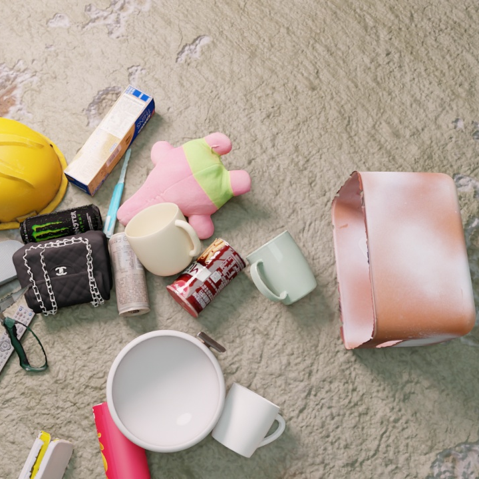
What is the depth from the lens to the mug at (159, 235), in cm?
99.3
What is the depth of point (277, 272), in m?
0.95
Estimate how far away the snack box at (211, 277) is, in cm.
101.1
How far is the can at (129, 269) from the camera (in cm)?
102.7
